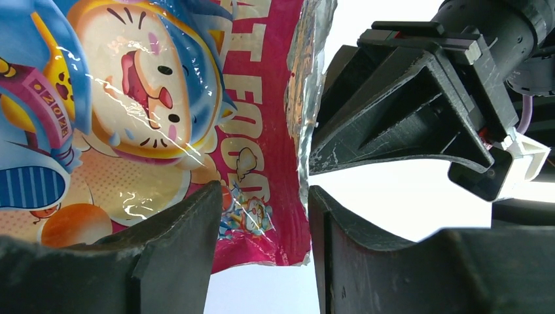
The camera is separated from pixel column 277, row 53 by 145 mm.
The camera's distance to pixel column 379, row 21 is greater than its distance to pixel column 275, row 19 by 29 mm.
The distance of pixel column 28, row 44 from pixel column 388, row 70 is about 149 mm.
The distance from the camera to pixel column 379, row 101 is 132 mm.
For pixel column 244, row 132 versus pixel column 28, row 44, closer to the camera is pixel column 28, row 44.
